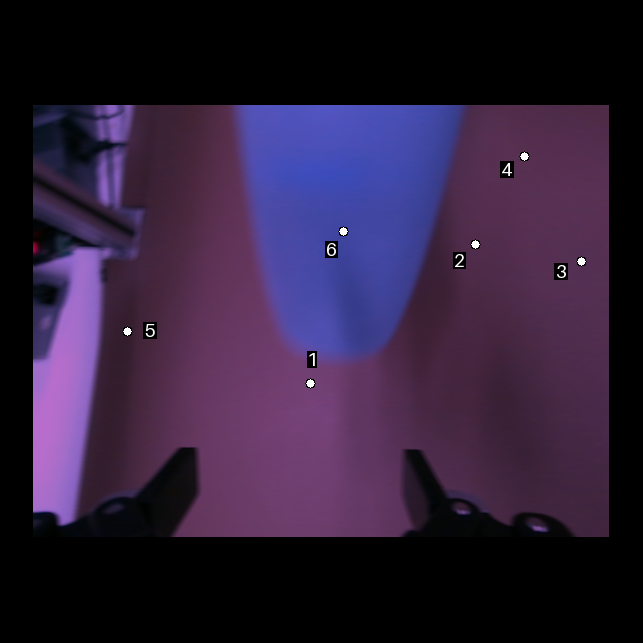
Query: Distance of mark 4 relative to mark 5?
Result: 56.5 cm
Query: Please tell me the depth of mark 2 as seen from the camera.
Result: 42.7 cm
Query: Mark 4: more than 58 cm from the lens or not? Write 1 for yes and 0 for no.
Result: 0
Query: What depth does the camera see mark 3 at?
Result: 40.7 cm
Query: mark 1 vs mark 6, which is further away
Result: Mark 1
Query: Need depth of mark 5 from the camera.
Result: 47.4 cm
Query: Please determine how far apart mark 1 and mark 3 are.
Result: 35.4 cm
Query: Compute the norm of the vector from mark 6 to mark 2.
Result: 28.2 cm
